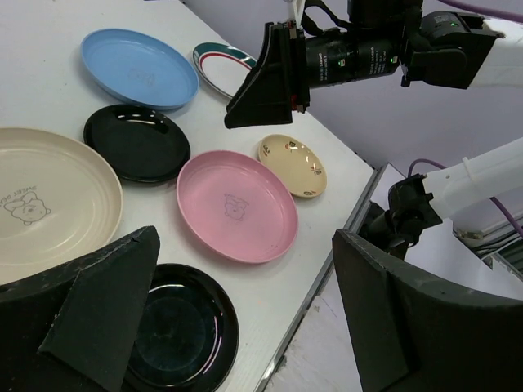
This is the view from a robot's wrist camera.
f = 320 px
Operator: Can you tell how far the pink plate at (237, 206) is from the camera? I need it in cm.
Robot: about 50.7 cm
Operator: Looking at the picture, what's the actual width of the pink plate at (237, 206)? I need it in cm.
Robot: about 20.0 cm
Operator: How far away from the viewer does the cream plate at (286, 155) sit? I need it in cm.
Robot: about 63.8 cm
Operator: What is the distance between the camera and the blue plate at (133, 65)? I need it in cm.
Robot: about 57.7 cm
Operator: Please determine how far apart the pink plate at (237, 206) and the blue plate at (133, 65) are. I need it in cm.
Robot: about 32.6 cm
